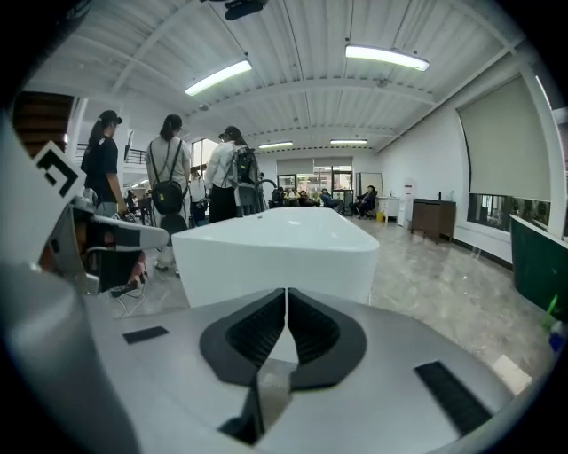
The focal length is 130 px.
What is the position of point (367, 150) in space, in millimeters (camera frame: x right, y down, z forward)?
(3252, -2846, 4424)

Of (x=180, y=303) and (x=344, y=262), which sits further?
(x=180, y=303)

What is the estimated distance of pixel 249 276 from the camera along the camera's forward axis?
1.406 feet

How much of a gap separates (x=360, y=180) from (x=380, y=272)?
4462 millimetres

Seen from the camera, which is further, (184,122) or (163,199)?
(184,122)

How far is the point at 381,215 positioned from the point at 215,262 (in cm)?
482.5

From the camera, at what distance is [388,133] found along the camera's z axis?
3.081 metres

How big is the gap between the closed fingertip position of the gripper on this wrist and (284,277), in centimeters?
31.4

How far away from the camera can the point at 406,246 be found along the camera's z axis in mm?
1753

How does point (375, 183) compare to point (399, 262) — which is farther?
point (375, 183)

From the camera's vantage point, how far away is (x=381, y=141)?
376.7cm

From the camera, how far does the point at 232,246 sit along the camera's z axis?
1.363 ft

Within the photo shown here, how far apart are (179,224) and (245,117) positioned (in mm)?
3519

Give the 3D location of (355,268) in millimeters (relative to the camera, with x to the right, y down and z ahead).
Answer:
(197, 128, 341)

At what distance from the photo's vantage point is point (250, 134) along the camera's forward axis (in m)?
4.070

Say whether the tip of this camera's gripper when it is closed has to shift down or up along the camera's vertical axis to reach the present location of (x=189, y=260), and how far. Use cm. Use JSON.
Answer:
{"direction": "down", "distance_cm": 10.2}

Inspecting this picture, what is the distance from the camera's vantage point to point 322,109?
106.85 inches

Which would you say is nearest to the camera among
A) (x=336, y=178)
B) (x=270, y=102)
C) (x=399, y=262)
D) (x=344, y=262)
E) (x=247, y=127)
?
(x=344, y=262)

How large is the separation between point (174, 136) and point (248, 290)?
1.441 m

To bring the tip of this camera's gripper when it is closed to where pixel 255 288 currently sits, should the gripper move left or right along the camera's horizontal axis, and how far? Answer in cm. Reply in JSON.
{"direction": "left", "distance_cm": 9.7}

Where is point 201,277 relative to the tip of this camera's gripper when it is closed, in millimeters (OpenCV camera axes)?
(-344, 179, 379)

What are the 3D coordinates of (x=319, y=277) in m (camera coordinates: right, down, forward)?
(0.102, 0.159, 0.369)

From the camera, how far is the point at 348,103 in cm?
232.4

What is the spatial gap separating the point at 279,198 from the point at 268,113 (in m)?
3.033

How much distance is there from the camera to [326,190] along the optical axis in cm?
497.2

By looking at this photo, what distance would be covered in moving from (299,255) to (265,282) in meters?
0.155

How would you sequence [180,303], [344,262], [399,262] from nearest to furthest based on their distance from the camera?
[344,262] < [180,303] < [399,262]
